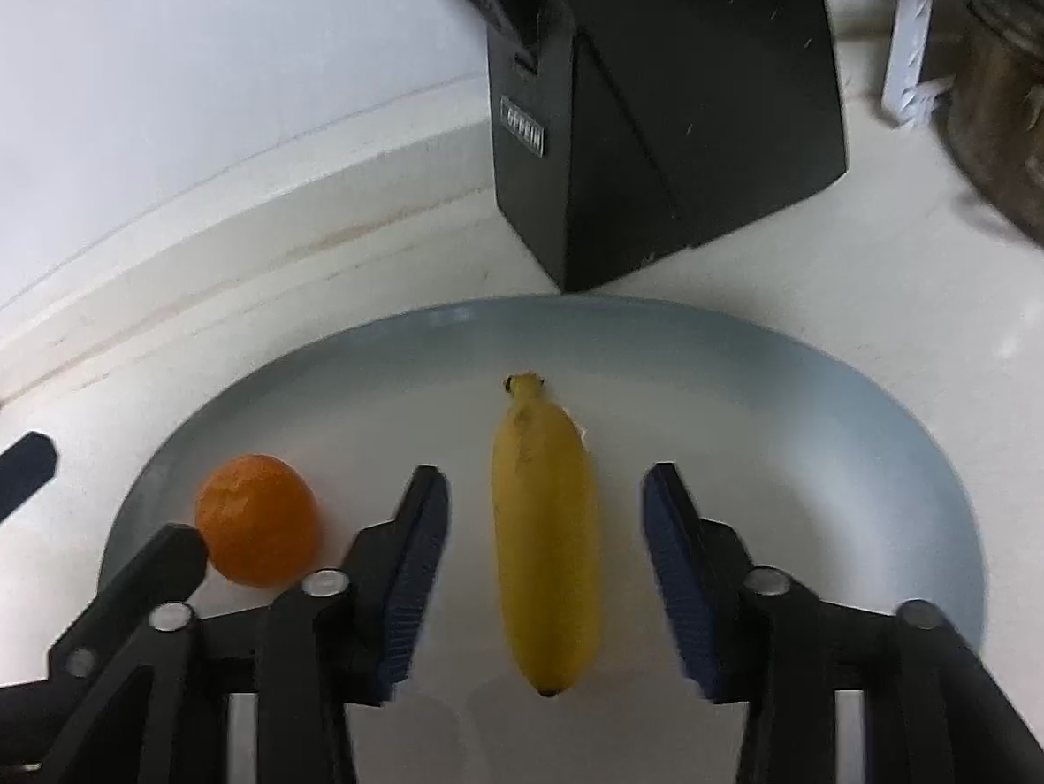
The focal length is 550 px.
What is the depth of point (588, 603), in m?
0.136
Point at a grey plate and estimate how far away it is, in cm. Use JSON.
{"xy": [872, 435], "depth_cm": 15.1}
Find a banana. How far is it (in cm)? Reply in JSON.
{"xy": [545, 550], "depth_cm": 14.2}
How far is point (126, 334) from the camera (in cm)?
27.9
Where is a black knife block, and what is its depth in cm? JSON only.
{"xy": [669, 37], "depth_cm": 15.9}
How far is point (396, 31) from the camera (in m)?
0.232
